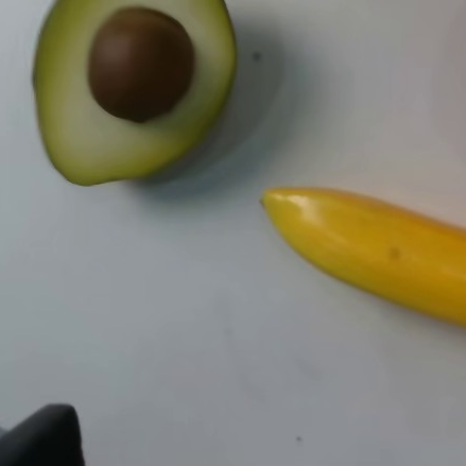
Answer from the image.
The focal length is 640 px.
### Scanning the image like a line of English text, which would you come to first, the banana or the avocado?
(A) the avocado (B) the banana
(A) the avocado

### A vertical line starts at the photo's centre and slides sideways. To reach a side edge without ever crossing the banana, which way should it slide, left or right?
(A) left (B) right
(A) left

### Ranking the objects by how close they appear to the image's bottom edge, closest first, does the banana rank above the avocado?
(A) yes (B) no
(A) yes

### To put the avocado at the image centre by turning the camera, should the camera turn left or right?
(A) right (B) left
(B) left

